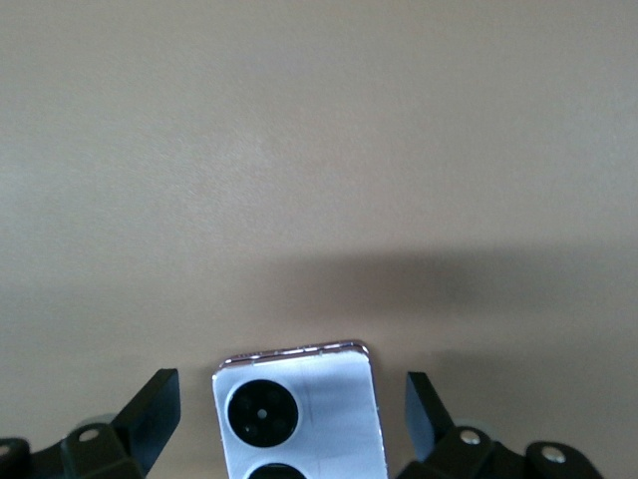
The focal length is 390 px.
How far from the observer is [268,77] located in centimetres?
18.7

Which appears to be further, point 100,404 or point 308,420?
point 100,404

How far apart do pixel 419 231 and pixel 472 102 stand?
6.6cm

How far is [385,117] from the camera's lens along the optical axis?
0.184m

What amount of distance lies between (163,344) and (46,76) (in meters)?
0.148

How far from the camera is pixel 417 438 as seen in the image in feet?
0.431

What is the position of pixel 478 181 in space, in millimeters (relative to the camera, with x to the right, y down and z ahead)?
(75, -29, 183)

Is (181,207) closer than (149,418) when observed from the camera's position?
No

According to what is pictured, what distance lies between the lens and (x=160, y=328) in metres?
0.193

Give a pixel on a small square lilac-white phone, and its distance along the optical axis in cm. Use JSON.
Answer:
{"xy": [299, 409], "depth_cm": 17.5}

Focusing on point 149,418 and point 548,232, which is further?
point 548,232

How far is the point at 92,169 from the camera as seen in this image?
0.632ft

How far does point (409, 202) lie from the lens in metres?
0.185

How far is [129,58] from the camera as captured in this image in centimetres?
19.0

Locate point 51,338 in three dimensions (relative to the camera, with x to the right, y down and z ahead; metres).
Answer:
(-0.139, 0.050, 0.197)

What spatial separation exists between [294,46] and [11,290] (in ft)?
0.623

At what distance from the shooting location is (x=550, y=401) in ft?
0.607

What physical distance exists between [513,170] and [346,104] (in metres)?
0.086
